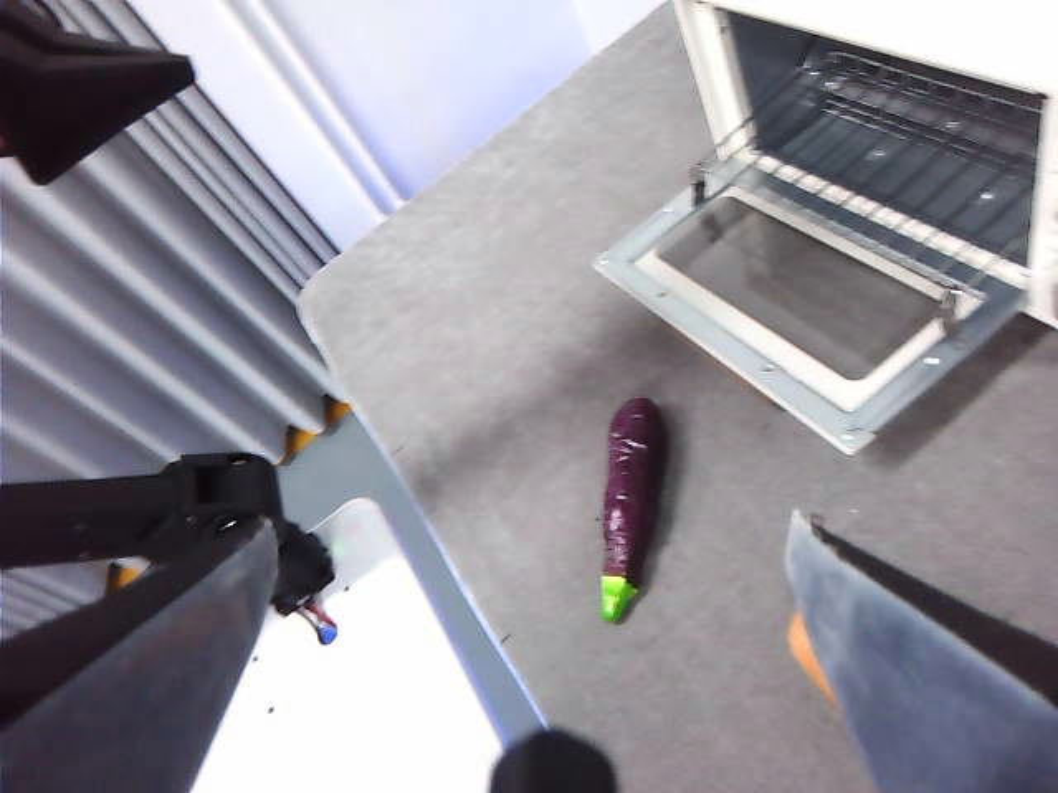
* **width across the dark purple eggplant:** 42mm
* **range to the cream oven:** 555mm
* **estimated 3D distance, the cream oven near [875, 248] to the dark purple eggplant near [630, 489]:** 256mm
